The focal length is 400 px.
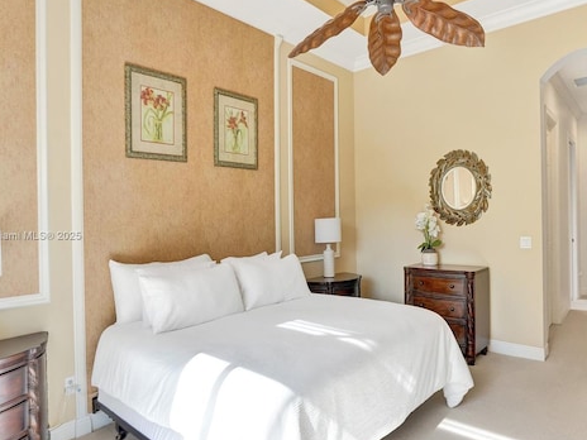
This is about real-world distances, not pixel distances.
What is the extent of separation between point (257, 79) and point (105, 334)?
2.60 m

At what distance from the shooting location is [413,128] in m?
4.51

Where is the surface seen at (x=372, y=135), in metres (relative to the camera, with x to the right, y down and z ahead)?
(0.98, -1.03, 4.90)

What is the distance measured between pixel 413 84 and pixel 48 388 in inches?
169

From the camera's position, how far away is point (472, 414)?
8.55 feet

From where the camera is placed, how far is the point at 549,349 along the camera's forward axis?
3.83m

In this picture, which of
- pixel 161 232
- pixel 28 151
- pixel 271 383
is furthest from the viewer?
pixel 161 232

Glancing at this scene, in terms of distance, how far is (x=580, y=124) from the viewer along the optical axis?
21.4ft

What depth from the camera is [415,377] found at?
2.28 meters

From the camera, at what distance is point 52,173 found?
2.66 metres

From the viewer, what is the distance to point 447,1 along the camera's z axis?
3.79m

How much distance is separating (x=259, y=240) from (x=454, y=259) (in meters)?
2.07

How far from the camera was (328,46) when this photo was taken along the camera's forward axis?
178 inches

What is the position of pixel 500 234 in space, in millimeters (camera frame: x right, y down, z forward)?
(2062, 144, 3845)

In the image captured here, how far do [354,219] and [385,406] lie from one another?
10.5 ft

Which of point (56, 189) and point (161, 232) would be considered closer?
point (56, 189)

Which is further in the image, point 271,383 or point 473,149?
point 473,149

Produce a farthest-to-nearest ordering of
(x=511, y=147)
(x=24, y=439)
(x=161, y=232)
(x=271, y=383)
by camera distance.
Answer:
(x=511, y=147) → (x=161, y=232) → (x=24, y=439) → (x=271, y=383)

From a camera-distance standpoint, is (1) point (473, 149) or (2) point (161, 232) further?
(1) point (473, 149)

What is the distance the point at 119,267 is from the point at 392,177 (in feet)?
10.3

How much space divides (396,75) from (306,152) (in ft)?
4.61

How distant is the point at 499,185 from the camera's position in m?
3.85

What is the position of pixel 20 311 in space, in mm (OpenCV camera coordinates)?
(-1611, 549, 2501)
